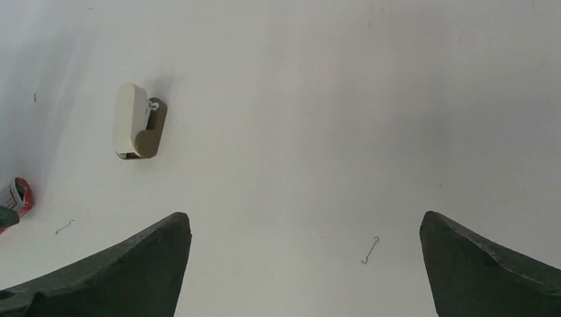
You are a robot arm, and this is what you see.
Compute the depth of point (120,75) in camera coordinates.
a: 17.0 in b: 11.9 in c: 24.2 in
a
Using depth, how far is point (61,22) from point (509,138)?
a: 14.7 in b: 21.0 in c: 29.8 in
b
In three-dimensional space, how far apart are point (74,131) and point (367,4)?
a: 5.9 in b: 8.7 in c: 12.6 in
c
